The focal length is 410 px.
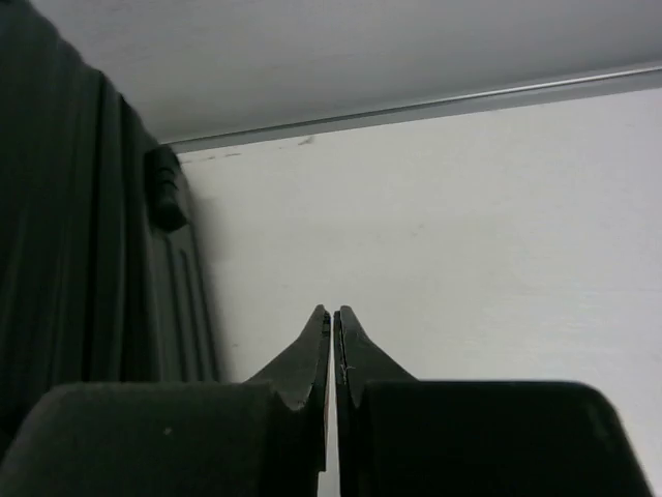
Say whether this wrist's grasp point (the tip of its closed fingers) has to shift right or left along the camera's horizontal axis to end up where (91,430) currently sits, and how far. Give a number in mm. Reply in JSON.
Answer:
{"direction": "left", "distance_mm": 17}

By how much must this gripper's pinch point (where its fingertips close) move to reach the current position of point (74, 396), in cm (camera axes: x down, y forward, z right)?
(-1.1, -11.4, -2.0)

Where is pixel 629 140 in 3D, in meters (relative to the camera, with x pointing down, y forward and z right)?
(-0.083, 0.295, 0.221)

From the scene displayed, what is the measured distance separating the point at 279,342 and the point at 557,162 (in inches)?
9.72

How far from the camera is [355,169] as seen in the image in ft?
1.20

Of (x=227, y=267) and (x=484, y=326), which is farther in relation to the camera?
(x=227, y=267)

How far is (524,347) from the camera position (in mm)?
240

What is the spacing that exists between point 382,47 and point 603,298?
0.934 feet

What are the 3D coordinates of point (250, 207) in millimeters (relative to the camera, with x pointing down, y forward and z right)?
(-42, 381, -74)

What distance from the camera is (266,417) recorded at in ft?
0.12

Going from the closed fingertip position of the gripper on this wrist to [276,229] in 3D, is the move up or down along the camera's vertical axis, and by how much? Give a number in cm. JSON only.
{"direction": "up", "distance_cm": 4.4}

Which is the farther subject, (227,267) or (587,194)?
(227,267)

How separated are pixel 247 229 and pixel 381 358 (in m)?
0.29

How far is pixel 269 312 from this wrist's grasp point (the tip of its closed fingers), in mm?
171

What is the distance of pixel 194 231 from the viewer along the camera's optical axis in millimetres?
387

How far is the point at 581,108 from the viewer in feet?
1.07

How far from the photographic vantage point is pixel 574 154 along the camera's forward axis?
0.30 meters

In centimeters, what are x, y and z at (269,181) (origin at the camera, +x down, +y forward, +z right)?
(-6.8, 39.4, -5.9)

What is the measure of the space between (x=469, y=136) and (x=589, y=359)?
7.94 inches

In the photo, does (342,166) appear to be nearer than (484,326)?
No

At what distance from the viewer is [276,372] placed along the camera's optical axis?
88 millimetres

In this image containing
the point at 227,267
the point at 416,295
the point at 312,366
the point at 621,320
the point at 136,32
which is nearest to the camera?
the point at 312,366

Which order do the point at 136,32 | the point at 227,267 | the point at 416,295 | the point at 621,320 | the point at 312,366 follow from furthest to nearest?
the point at 136,32 > the point at 227,267 > the point at 416,295 > the point at 621,320 > the point at 312,366

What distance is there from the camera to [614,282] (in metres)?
0.24

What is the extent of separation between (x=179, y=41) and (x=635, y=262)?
17.51 inches

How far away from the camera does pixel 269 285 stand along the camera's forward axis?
32.7 centimetres

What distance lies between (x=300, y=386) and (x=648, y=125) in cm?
34.7
